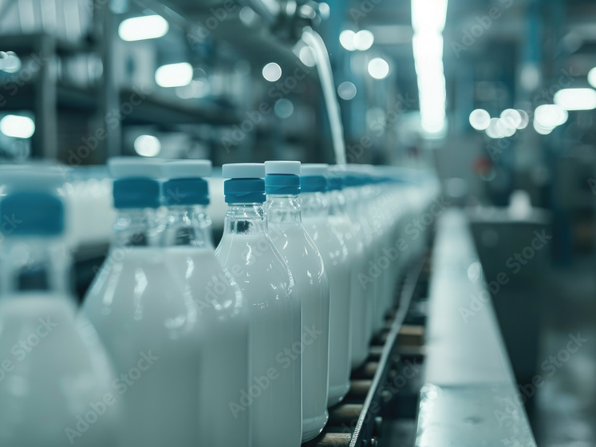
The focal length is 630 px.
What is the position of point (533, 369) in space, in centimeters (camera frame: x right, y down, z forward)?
(147, 91, 388)

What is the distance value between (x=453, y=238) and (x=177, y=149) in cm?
510

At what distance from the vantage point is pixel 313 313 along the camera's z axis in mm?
747

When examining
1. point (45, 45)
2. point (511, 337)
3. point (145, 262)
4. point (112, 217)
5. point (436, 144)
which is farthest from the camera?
point (436, 144)

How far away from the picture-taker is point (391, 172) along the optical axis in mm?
2011

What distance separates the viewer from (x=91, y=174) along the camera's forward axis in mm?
2724

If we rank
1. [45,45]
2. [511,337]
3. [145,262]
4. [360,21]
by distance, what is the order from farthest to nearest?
[360,21] > [511,337] > [45,45] > [145,262]

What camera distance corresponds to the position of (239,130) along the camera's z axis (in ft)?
20.8

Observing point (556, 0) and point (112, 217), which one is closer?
point (112, 217)

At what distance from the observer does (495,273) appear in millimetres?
4617

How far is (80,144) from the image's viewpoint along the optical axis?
6.30 meters

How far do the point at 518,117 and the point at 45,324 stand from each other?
33.7 ft

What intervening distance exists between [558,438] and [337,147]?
200cm

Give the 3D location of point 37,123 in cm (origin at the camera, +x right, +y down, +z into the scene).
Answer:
(-127, -49, 308)

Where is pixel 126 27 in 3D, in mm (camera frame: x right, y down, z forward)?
(-1721, -1967, 6342)

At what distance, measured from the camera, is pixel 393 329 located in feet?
4.23

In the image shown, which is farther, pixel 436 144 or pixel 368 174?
pixel 436 144

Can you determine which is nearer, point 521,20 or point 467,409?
point 467,409

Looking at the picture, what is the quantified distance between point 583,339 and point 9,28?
14.4ft

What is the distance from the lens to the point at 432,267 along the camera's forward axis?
8.47 ft

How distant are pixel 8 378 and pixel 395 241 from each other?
1300 millimetres

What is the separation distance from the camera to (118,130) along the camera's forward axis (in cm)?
380

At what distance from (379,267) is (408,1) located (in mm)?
2838
